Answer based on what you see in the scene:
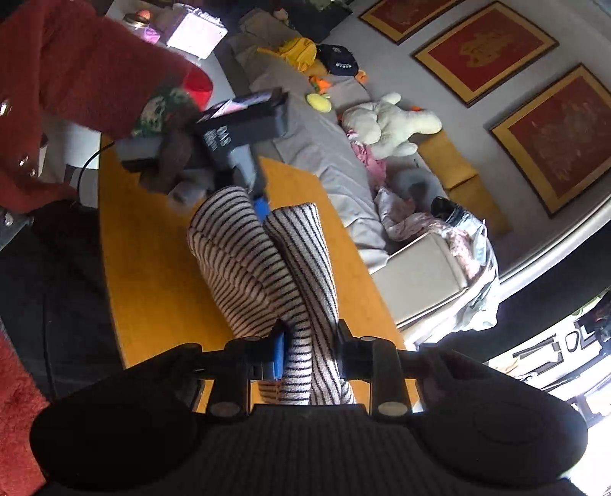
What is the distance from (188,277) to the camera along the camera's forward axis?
29.9cm

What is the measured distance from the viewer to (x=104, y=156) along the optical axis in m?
0.28

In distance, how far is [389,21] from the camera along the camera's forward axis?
71.57 inches

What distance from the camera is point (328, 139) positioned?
4.247ft

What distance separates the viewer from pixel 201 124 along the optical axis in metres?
0.20

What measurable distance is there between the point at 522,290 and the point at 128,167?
1.43m

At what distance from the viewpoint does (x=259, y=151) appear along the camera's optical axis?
1433 millimetres

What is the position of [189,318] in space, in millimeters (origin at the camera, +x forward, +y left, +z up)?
(274, 124, -62)

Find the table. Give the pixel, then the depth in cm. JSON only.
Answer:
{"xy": [153, 267], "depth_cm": 27.1}

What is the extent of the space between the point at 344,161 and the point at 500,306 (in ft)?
3.29

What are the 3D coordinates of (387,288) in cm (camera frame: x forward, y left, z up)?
(98.3, -27.7, -10.6)

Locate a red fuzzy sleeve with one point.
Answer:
(76,69)

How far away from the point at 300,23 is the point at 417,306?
256.8cm

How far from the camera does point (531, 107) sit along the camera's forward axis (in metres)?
1.21

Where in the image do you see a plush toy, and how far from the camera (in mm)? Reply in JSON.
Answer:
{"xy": [385, 121], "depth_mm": 1519}

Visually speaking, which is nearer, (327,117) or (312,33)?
(327,117)

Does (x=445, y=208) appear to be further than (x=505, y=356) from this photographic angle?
No

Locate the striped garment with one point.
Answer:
(244, 260)

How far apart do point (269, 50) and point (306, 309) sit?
2145 mm

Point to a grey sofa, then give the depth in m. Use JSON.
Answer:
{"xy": [324, 152], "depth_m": 1.199}

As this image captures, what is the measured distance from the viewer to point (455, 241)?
2.926ft
